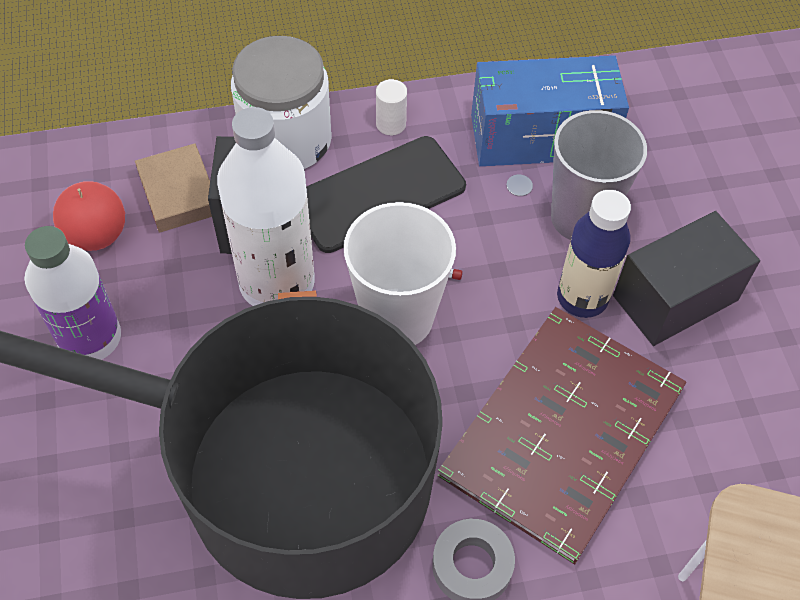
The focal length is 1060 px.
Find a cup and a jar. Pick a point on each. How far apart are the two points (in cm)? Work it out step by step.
Cup: pixel (400, 264), depth ~ 91.4 cm
Jar: pixel (286, 92), depth ~ 92.9 cm
Difference in the image plane ~ 18.1 cm
Depth difference = 92.9 - 91.4 = 1.5 cm
Straight-line distance = sqrt(difference in the image plane**2 + depth difference**2) = sqrt(18.1**2 + 1.5**2) = 18.2 cm
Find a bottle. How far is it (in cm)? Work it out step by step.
Position in the image: (70, 294)
Opposite edges: (38, 309), (100, 278)
Size in the image = sqrt((100 - 38)**2 + (309 - 278)**2) = 69 px
True size ~ 5.2 cm
Distance from the camera = focal length * true size / size in the image = 1060 * 5.2 / 69 = 79.9 cm
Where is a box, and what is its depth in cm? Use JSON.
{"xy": [175, 187], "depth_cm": 97.3}
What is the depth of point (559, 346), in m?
0.902
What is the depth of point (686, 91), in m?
1.072
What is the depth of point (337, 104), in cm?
105.6
